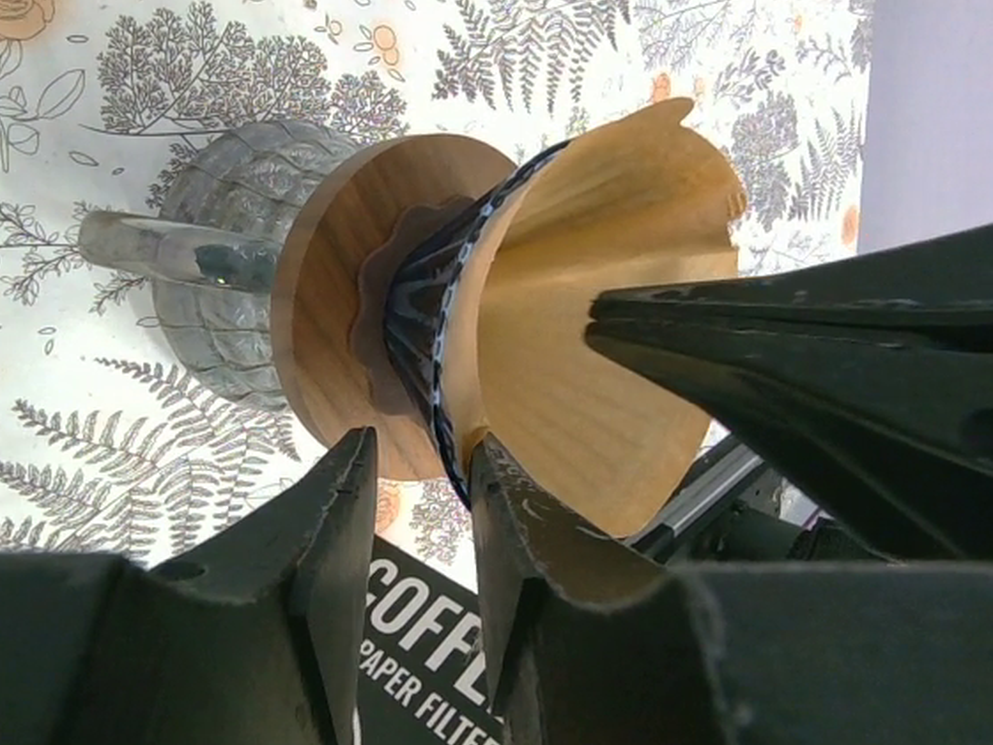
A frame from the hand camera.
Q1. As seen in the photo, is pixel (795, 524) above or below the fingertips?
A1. below

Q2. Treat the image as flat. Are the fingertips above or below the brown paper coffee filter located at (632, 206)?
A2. below

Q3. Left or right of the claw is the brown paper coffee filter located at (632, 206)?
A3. right

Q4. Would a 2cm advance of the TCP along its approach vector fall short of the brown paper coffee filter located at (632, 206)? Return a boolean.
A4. true

